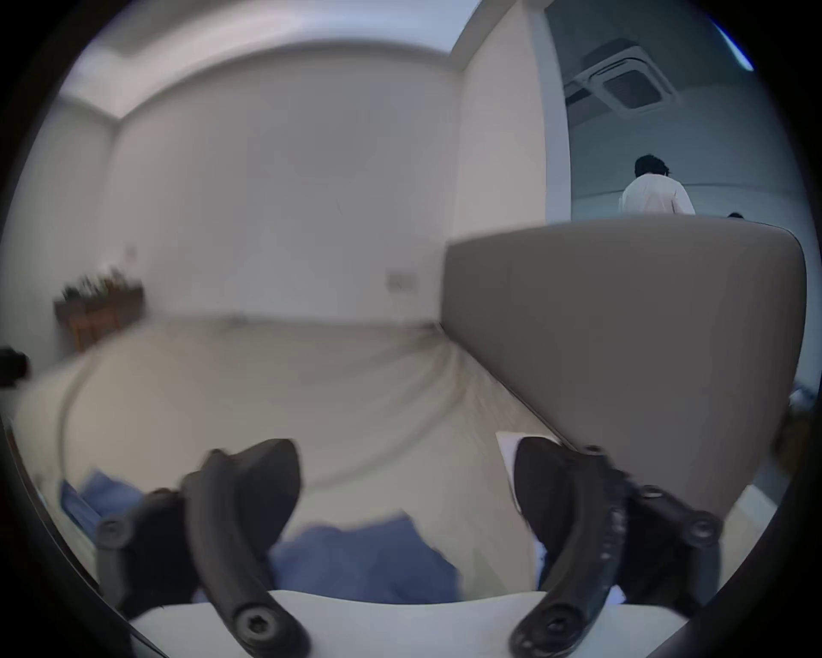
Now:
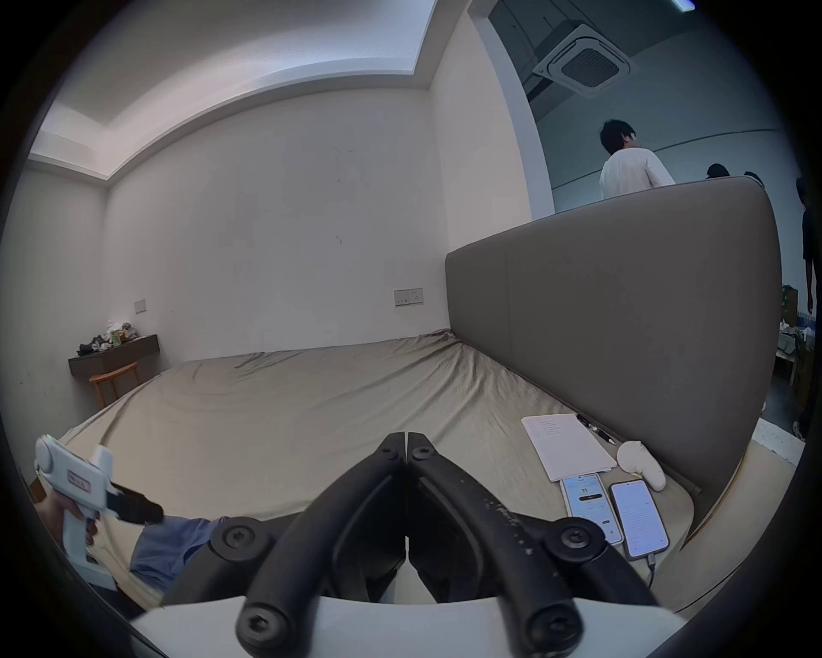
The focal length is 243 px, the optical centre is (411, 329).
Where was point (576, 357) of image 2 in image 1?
[568, 378]
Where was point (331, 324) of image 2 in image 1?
[319, 298]
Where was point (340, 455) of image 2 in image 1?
[299, 443]
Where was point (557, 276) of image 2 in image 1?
[563, 289]
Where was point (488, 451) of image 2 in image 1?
[457, 465]
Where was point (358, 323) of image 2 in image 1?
[346, 301]
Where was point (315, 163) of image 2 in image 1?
[329, 131]
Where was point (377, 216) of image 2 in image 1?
[384, 195]
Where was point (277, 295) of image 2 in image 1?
[268, 261]
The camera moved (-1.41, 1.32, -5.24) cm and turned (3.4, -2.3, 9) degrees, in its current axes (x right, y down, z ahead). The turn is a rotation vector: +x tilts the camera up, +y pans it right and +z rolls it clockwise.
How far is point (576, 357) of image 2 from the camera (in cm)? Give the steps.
Same point in image 1: (568, 378)
Lens distortion: too large to triangulate
Depth by eye ≈ 49.2 cm
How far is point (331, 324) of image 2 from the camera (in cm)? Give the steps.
Same point in image 1: (319, 298)
Lens distortion: small
Without the rotation = (319, 298) rotated by (-3.4, 2.3, -9) degrees = (328, 327)
Disparity in x = 328 - 331 = -3 px, too small to triangulate
Depth by eye ≈ 143.6 cm
